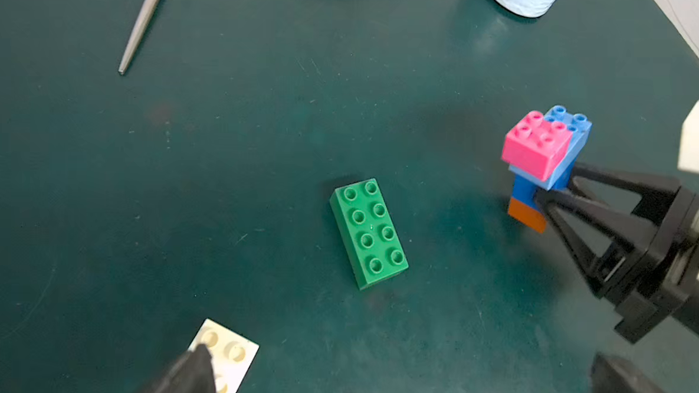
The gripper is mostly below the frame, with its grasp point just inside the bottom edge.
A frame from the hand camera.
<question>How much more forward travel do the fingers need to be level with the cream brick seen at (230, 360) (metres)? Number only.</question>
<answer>0.074</answer>
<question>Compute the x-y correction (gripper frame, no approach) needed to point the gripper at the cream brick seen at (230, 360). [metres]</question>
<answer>left: 0.088, then down: 0.089</answer>
